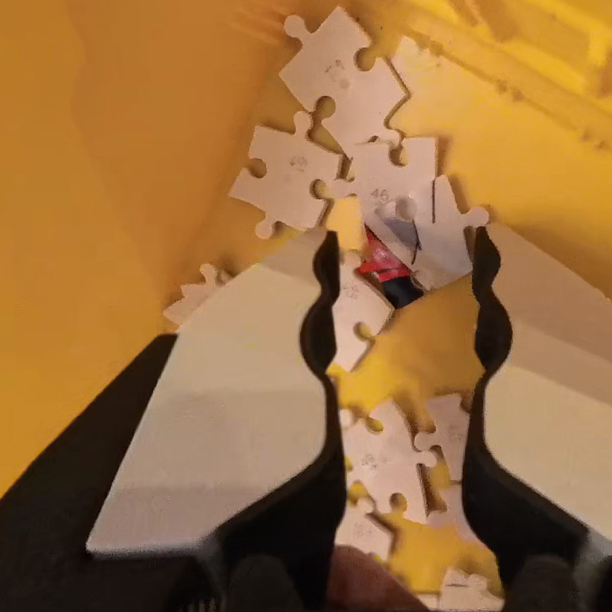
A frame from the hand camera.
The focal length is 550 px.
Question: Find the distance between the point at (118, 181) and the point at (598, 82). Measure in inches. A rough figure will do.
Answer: 4 in

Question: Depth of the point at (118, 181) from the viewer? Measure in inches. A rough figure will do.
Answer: 6 in

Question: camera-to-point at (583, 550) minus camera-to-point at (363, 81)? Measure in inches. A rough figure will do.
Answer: -3 in

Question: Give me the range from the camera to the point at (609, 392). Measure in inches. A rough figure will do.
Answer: 3 in

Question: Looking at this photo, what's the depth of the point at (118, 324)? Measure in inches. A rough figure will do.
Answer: 7 in

